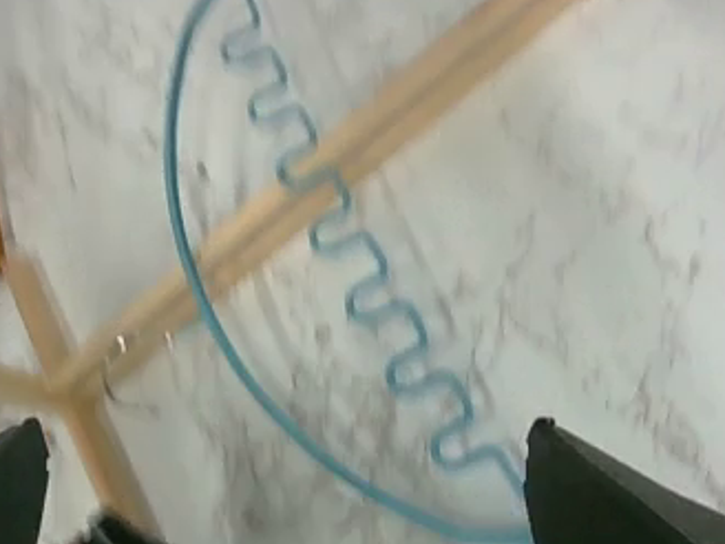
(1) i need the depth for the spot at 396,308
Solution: ~527 mm
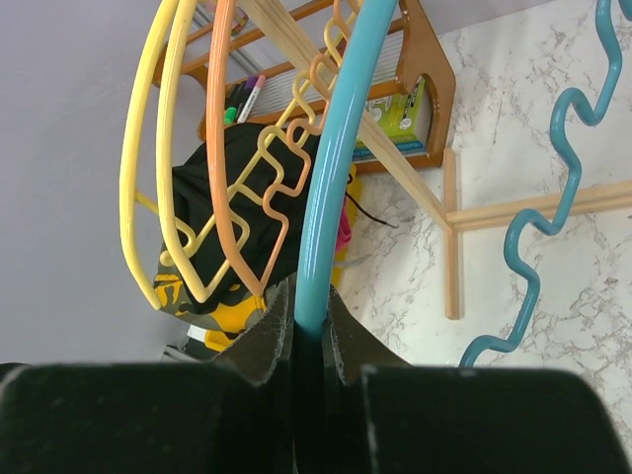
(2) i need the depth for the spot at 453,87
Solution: ~678 mm
